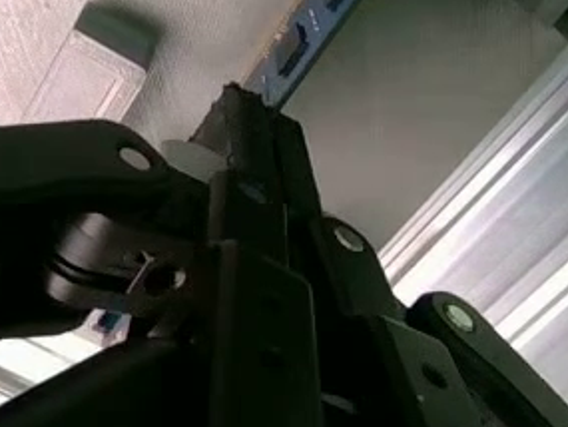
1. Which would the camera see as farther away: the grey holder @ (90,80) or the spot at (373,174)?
the spot at (373,174)
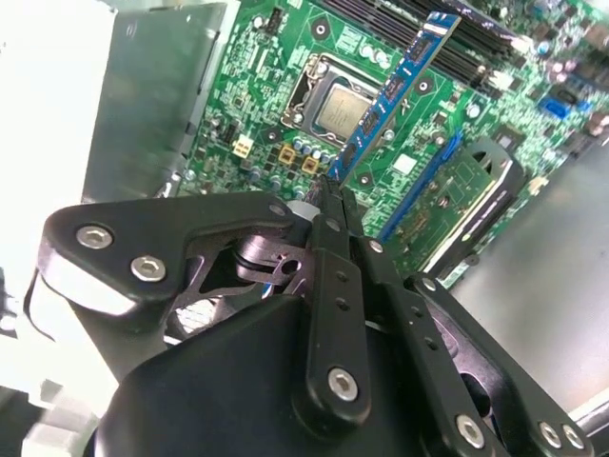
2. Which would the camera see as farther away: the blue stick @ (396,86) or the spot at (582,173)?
the spot at (582,173)
